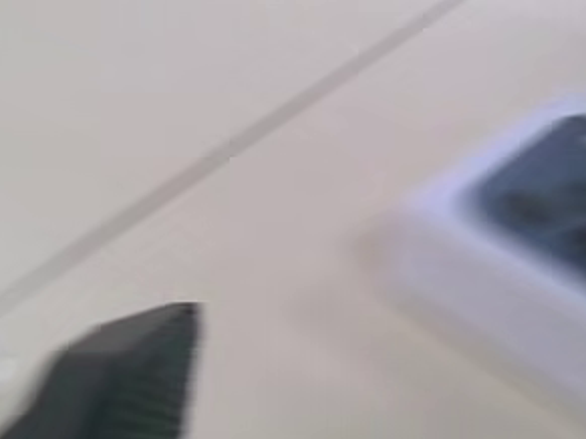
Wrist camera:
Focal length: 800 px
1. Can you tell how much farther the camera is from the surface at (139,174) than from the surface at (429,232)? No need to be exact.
48 mm
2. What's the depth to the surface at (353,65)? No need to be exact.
302 mm
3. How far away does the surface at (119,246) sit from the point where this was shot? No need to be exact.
207 mm
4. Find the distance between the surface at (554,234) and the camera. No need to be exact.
182 mm
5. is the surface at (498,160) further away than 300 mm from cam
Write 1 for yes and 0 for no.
0
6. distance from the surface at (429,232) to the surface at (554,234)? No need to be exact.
29 mm
